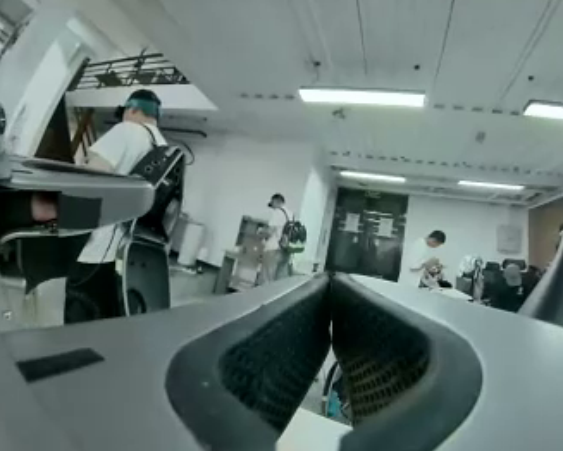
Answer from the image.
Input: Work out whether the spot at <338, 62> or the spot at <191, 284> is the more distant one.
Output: The spot at <191, 284>
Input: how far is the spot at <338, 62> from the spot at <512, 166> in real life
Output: Approx. 387 cm
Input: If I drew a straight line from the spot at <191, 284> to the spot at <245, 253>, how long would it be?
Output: Approx. 106 cm
